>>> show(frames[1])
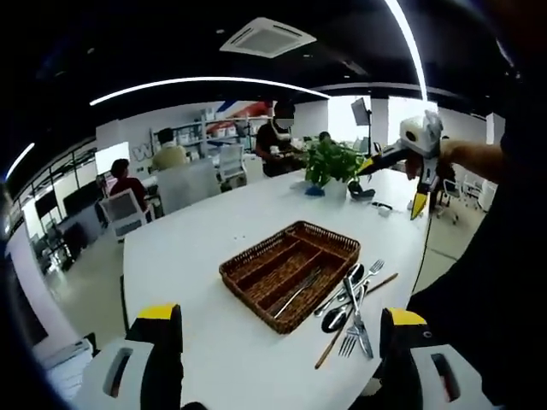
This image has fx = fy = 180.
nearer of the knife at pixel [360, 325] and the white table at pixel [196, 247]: The knife
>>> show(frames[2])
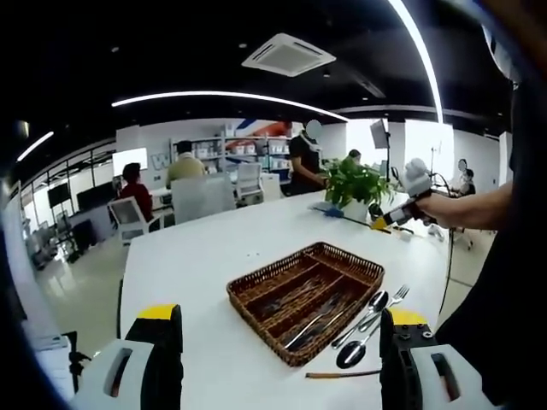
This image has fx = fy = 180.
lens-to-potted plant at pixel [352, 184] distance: 80.7cm
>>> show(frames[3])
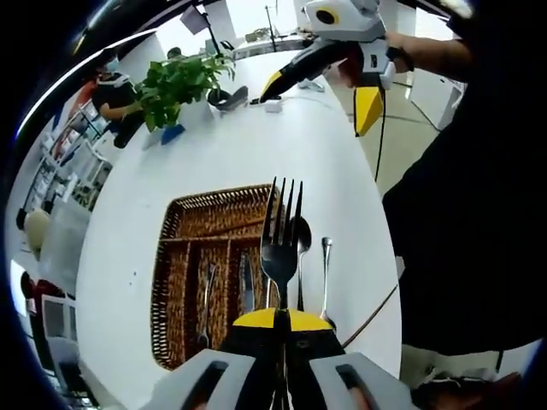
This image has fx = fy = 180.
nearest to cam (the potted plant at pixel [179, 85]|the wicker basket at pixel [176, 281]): The wicker basket
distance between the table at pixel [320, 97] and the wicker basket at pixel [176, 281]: 71.4cm
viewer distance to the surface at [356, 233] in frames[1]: 65.6cm
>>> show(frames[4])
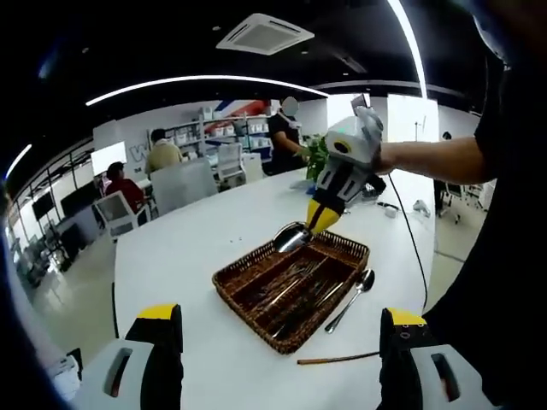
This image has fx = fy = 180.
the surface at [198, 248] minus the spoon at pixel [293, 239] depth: 32.7cm
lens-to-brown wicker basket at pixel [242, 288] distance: 37.8cm
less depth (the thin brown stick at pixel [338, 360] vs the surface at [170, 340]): The surface at [170, 340]
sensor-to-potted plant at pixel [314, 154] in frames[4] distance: 82.0cm
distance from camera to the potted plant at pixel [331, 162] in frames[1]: 83.9cm
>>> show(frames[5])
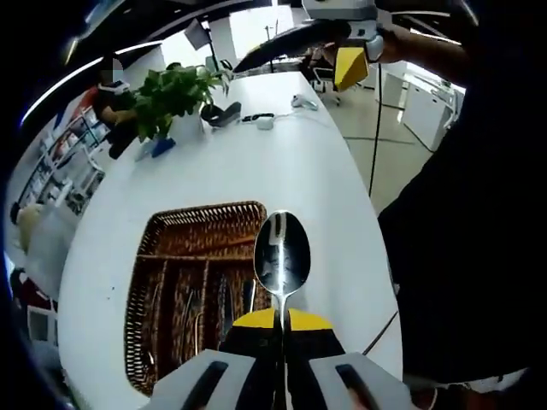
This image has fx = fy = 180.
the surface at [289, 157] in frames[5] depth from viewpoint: 43.0cm
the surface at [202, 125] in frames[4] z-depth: 402.1cm
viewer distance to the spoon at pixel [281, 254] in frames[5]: 12.3cm
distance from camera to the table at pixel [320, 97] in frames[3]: 53.7cm
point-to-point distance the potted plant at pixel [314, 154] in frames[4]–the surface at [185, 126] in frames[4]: 470.5cm
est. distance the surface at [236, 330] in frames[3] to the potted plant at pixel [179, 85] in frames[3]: 62.8cm
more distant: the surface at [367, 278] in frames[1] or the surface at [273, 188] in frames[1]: The surface at [273, 188] in frames[1]
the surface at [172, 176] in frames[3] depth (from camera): 45.8cm
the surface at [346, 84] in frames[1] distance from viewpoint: 388.4cm
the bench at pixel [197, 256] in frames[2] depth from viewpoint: 58.8cm
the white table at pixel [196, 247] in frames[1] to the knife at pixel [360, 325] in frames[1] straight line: 61.2cm
